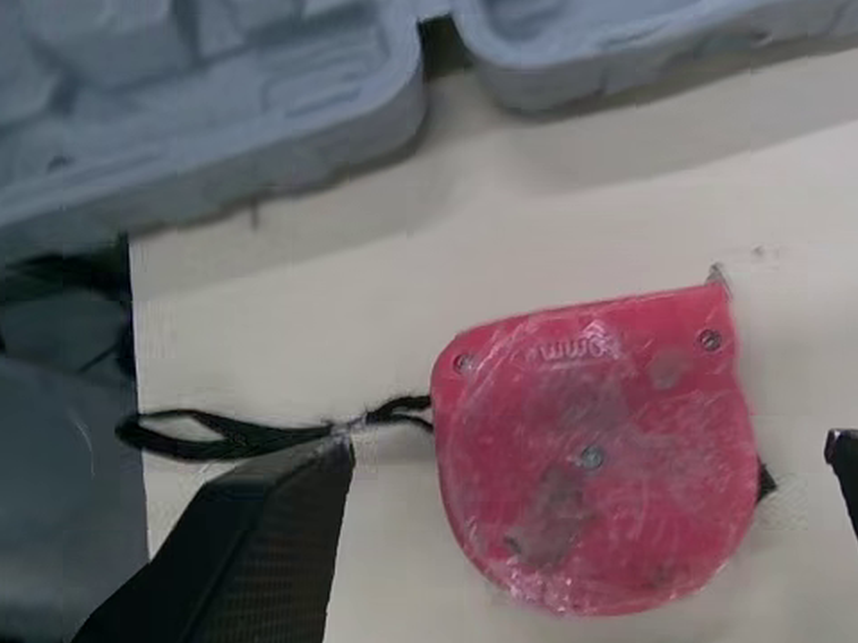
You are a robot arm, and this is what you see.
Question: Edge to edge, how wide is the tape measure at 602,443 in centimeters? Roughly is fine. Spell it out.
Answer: five centimetres

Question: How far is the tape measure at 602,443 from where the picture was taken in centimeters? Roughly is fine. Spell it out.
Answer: twelve centimetres

